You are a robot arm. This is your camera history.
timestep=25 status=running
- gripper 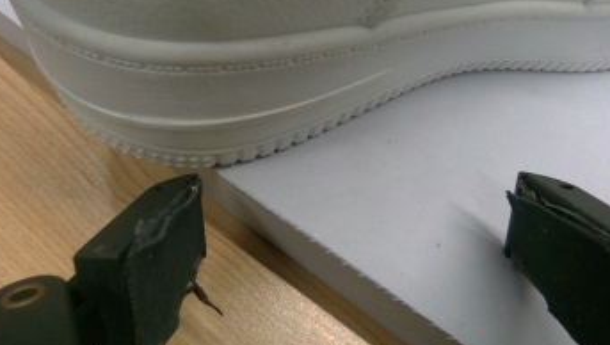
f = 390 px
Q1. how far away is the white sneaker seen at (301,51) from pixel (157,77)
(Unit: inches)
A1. 1.2in.

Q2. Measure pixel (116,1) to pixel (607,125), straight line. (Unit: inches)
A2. 6.1in.

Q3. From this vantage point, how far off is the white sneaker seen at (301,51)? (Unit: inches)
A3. 3.3in.

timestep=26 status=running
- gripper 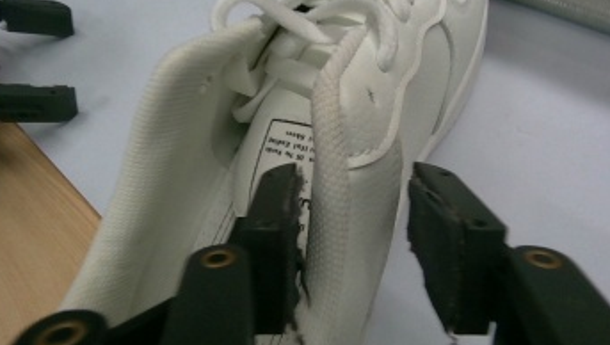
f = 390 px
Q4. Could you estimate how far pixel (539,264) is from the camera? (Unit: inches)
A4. 2.6in.

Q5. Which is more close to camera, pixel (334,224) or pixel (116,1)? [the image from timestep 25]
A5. Pixel (116,1).

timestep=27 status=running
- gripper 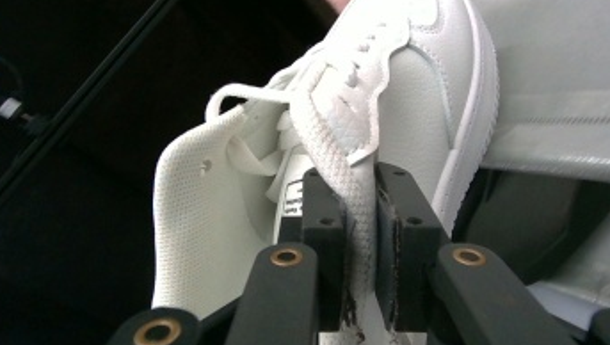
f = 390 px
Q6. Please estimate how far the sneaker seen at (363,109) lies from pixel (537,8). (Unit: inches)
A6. 7.4in.

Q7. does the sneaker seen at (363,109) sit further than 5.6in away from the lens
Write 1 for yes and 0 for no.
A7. 0

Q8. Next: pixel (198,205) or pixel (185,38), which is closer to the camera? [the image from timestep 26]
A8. Pixel (198,205).

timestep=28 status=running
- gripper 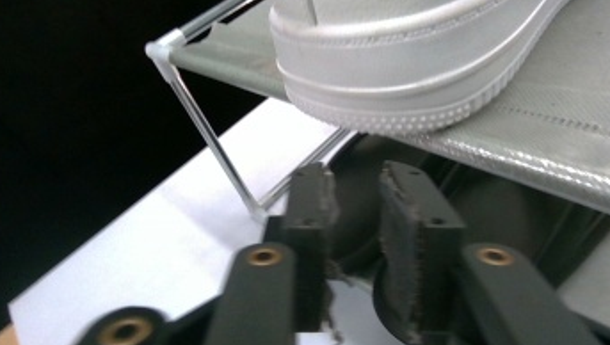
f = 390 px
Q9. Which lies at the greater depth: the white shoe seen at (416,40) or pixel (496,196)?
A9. Pixel (496,196).

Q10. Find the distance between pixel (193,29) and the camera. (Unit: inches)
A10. 11.1in.

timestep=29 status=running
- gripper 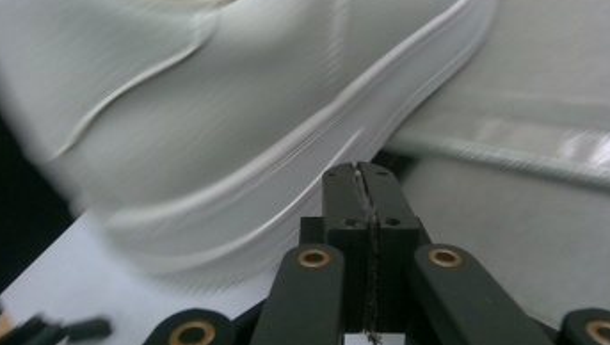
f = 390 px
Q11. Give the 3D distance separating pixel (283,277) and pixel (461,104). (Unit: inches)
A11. 5.4in.

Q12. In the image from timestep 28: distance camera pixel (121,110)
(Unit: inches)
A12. 43.6in.

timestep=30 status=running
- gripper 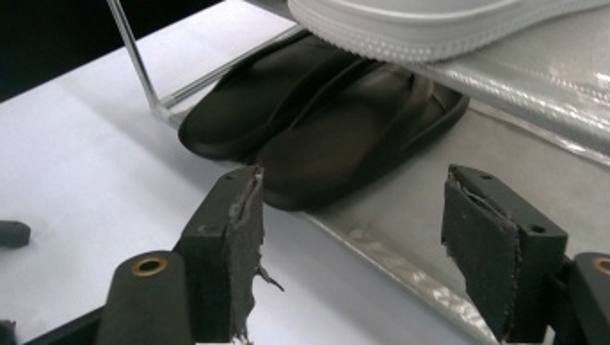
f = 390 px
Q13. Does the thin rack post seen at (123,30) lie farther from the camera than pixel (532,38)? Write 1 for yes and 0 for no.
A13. 1

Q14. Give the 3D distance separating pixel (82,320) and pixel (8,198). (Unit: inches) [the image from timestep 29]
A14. 37.0in.

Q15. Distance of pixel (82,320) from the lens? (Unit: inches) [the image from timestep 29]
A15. 15.6in.

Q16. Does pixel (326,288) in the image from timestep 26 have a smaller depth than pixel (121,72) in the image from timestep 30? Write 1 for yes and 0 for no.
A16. 1

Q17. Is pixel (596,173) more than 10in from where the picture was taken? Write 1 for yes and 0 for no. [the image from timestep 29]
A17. 0

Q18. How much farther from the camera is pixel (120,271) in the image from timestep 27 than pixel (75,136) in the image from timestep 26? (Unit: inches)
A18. 36.0in.

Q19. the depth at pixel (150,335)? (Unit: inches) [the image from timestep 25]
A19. 2.6in.

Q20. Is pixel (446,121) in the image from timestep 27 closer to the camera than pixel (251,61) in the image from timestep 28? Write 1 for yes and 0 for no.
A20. 1

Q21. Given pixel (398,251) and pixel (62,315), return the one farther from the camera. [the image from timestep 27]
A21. Pixel (62,315).

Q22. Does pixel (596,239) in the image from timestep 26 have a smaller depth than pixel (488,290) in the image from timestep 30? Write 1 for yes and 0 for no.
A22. 0

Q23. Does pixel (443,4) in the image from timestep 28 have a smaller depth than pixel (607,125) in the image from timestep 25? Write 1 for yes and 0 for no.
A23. 1

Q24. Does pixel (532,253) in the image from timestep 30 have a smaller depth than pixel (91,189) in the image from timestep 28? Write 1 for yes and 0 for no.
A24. 1

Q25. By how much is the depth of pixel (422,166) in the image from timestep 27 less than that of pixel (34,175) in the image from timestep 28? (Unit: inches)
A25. 35.0in.

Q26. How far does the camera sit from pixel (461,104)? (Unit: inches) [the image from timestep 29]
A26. 6.6in.

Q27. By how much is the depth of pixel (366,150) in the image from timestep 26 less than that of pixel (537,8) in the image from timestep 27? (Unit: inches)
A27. 5.0in.

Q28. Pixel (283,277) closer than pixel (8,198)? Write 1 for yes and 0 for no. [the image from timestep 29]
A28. 1

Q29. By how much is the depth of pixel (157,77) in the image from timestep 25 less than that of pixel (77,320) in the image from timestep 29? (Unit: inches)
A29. 14.2in.

